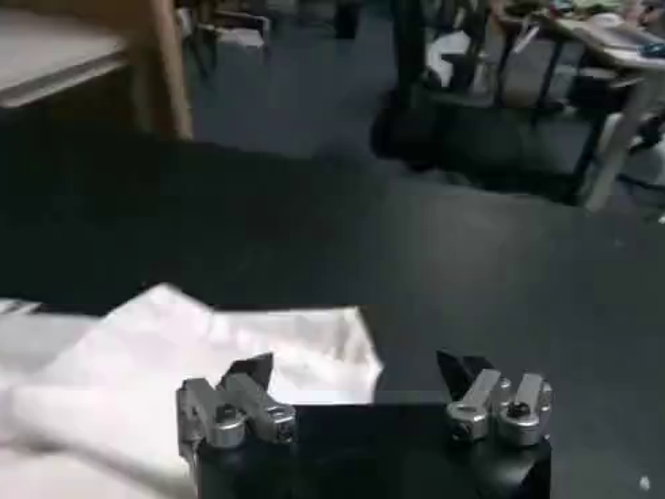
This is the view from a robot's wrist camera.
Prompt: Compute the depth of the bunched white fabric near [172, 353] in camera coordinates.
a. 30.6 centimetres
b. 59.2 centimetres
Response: a. 30.6 centimetres

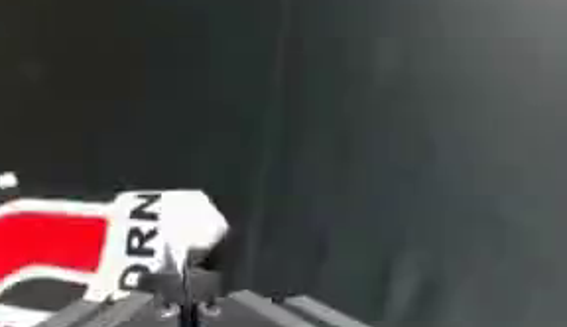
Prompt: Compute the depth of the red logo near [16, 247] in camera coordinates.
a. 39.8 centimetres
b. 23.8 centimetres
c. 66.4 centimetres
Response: b. 23.8 centimetres

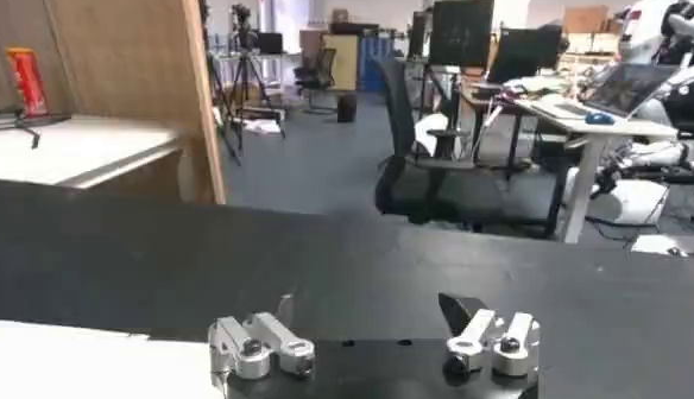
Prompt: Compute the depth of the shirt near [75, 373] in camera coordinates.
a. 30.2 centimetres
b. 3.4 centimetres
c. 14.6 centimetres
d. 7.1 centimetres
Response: a. 30.2 centimetres

